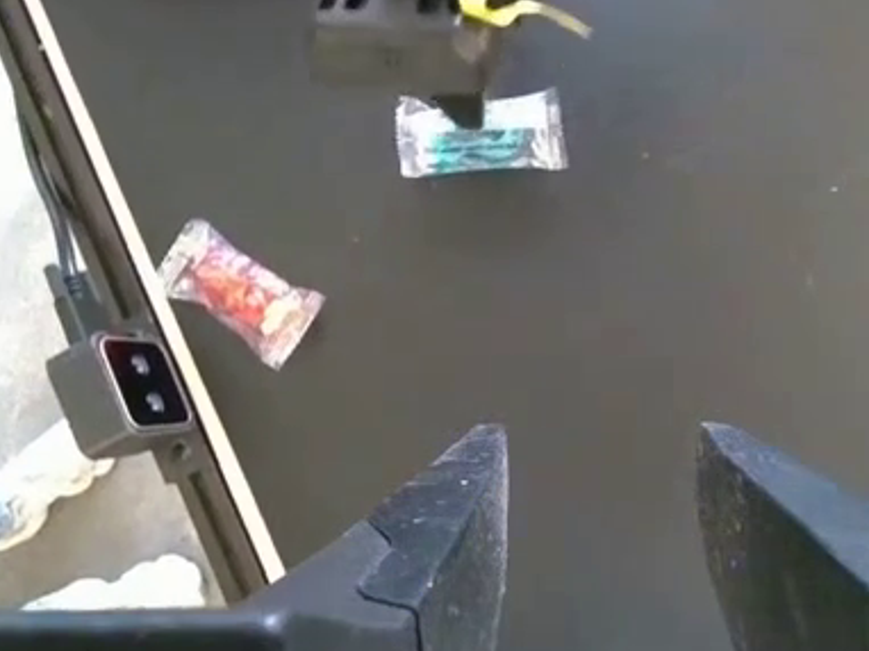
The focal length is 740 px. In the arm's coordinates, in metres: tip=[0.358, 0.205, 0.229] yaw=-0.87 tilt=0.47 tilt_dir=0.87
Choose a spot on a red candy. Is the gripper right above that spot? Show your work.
Red candy: pixel (244, 290)
Spot straight below the gripper: (606, 420)
Error right in the picture: about -0.172 m
Error up in the picture: about 0.060 m
Picture right, in the arm's axes = (cos(yaw), sin(yaw)) = (cos(-0.87), sin(-0.87)) = (0.645, -0.764)
Picture up, in the arm's axes = (-sin(yaw), cos(yaw)) = (0.764, 0.645)
Move = error right * picture right + error up * picture up = -0.172 * (0.645, -0.764) + 0.060 * (0.764, 0.645) = (-0.065, 0.170) m
Target = tip + move = (0.358, 0.205) + (-0.065, 0.170) = (0.293, 0.375) m
Distance to move = sqrt((-0.065)^2 + 0.170^2) = 0.182 m
Lined up (within 0.02 m)? 0.182 >= 0.02, so no
